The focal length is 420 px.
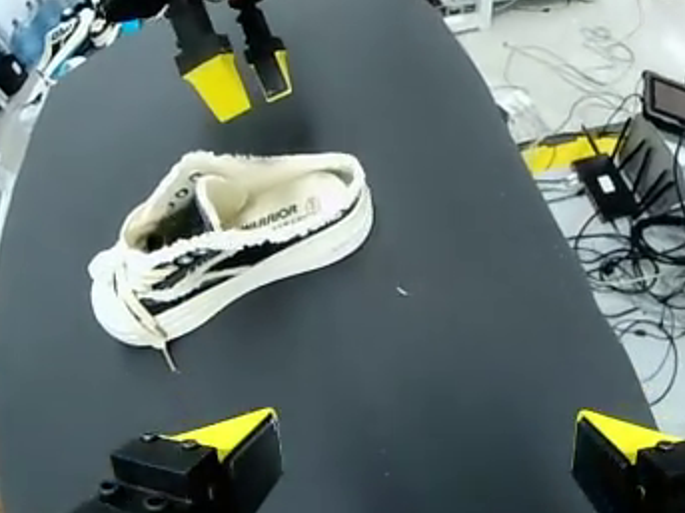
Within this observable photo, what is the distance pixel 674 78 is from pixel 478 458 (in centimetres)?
180.7

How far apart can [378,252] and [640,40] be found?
73.65 inches

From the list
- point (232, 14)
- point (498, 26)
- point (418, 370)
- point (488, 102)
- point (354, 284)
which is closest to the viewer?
point (418, 370)

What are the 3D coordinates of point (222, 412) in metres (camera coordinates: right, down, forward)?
(-0.098, 0.119, 0.308)

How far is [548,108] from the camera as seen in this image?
1.28 metres

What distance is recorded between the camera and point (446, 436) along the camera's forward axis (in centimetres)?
26.2

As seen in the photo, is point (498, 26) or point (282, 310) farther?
point (498, 26)

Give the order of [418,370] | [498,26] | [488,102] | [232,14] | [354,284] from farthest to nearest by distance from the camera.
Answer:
[498,26], [232,14], [488,102], [354,284], [418,370]

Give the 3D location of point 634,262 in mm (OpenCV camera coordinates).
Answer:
(719, 10, 871)

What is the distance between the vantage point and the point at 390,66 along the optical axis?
419 millimetres

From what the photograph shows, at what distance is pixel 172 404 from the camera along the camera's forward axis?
32.1 cm

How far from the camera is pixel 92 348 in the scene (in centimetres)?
36.6

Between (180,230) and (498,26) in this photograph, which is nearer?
(180,230)

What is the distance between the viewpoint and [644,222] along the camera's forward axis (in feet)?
2.96

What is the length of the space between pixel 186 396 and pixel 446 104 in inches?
13.79

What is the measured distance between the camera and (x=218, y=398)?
31.3cm

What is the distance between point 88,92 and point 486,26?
1.52m

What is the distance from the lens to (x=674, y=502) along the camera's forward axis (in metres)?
0.05

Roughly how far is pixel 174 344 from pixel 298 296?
0.12 meters

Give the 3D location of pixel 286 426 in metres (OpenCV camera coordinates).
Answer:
(-0.045, 0.123, 0.292)

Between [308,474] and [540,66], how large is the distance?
1.60 metres

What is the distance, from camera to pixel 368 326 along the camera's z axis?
308mm
